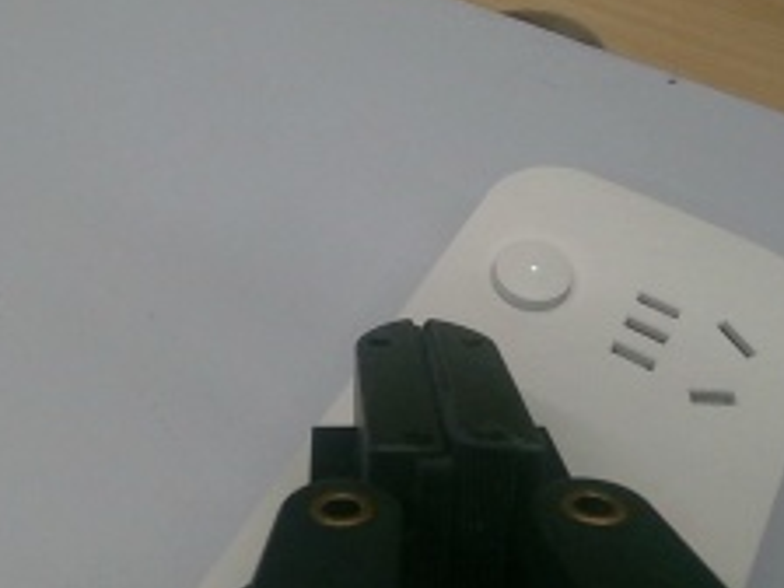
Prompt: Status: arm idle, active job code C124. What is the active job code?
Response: The active job code is C124.

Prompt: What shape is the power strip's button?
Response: The button is round.

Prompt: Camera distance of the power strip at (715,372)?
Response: ~5.1 in

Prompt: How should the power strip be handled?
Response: Keep it dry and avoid the slots.

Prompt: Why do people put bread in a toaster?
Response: They do it to make the bread warm, brown and crisp.

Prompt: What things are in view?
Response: A white power strip, a dark gripper, a pale grey surface and some light wood are in view.

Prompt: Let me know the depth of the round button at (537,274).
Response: ~5.5 in

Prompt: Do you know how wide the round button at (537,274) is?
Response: ~0.6 in

